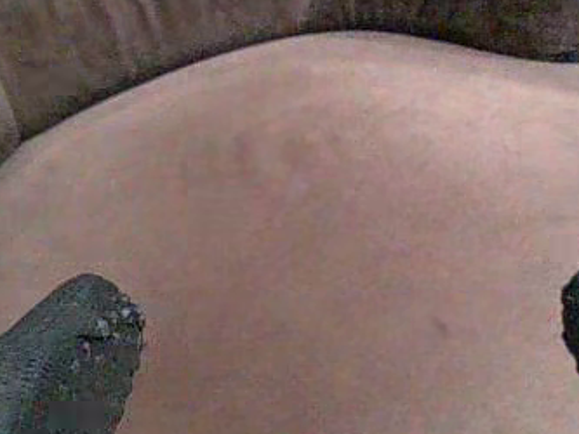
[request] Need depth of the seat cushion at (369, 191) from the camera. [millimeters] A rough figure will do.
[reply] 512 mm
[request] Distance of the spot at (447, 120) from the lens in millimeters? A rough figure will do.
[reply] 587 mm
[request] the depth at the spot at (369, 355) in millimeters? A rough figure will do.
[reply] 407 mm
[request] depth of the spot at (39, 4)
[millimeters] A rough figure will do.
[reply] 570 mm
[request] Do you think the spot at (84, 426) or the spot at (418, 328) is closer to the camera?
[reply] The spot at (84, 426)
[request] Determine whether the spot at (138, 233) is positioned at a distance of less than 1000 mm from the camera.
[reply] Yes
